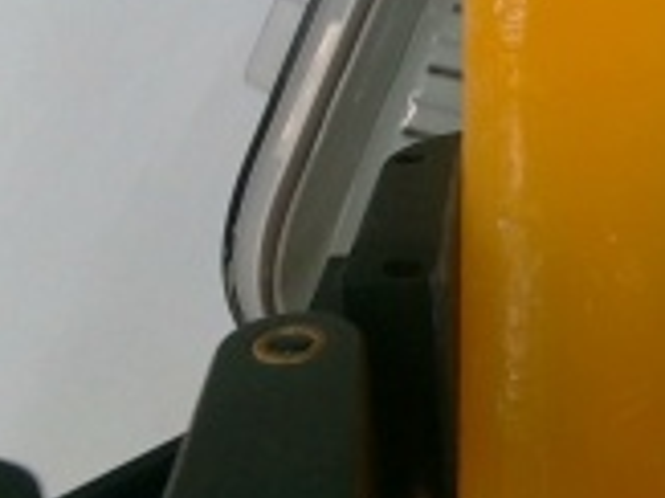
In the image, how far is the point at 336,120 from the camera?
0.653ft

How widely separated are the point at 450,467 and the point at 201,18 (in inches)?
7.91

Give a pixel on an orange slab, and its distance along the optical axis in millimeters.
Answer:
(618, 275), 83 millimeters

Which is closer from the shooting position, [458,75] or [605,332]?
[605,332]

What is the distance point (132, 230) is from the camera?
25.4 centimetres

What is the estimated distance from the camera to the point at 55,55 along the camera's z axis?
270 mm

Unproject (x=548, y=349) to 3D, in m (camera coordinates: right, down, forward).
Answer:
(0.021, 0.010, 0.082)

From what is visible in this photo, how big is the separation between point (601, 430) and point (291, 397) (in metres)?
0.03

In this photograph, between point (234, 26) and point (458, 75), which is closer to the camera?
point (458, 75)

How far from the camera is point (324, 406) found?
7.3 cm

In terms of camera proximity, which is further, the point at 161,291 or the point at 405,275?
the point at 161,291

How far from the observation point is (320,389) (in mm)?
75

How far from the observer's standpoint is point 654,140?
8.6cm

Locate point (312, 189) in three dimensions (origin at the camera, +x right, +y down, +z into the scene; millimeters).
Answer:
(-4, -13, 198)

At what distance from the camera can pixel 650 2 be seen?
9.1cm

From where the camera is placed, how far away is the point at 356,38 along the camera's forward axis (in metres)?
0.20

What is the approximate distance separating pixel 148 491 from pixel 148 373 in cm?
17.0
